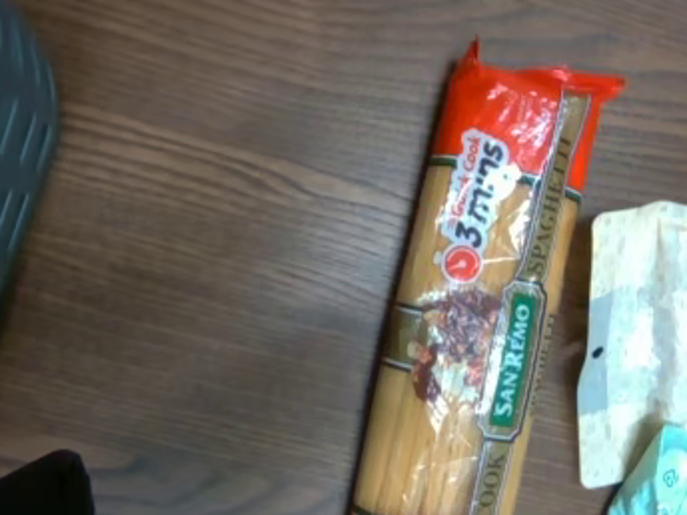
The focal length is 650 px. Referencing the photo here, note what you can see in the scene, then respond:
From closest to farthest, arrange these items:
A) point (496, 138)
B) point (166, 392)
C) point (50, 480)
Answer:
1. point (50, 480)
2. point (496, 138)
3. point (166, 392)

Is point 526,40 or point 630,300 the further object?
point 526,40

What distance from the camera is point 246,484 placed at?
34.3 cm

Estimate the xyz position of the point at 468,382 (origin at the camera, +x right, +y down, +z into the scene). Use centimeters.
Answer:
(6.2, 6.1, 31.5)

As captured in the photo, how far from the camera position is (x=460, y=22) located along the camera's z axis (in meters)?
0.35

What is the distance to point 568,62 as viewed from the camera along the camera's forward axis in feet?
1.16

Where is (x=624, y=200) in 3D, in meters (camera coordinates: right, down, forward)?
(0.161, -0.033, 0.355)

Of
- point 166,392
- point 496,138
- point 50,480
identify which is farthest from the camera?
point 166,392

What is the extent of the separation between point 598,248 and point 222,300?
19.4 cm

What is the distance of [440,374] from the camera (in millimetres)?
315

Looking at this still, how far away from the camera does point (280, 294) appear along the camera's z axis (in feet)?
1.13

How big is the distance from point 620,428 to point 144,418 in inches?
9.94

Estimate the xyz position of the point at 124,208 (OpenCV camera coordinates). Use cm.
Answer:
(-10.8, -2.5, 34.1)

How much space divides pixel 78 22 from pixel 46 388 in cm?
18.3

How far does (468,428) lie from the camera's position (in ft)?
1.03

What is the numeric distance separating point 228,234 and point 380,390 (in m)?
0.11

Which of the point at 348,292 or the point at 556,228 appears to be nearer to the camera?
the point at 556,228

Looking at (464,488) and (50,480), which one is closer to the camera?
(50,480)

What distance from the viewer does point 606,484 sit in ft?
1.14

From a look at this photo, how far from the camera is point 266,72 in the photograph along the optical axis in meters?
0.34

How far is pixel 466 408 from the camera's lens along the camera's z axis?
0.31 m

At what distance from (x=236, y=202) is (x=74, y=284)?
0.09 m

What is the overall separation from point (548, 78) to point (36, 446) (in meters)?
0.31
